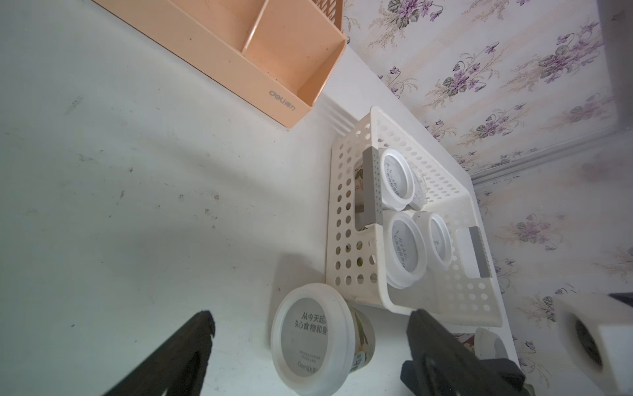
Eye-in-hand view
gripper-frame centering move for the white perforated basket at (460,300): right 9.5 inches, down 8.6 inches
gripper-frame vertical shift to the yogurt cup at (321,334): down 2.4 inches
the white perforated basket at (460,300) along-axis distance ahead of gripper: 7.4 inches
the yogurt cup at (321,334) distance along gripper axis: 1.3 inches
